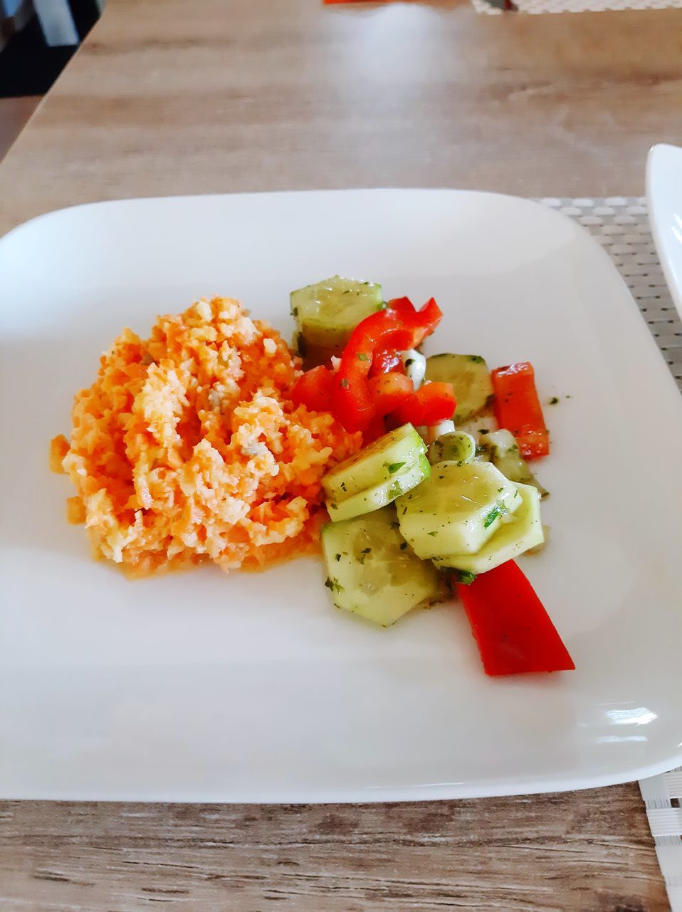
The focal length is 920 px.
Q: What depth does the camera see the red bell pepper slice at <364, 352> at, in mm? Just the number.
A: 335
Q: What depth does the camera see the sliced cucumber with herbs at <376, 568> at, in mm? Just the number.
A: 303
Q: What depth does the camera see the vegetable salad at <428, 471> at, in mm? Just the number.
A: 309
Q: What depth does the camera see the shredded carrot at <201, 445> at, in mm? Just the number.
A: 311
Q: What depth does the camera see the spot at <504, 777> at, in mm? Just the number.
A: 254
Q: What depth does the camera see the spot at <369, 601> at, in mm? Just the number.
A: 297
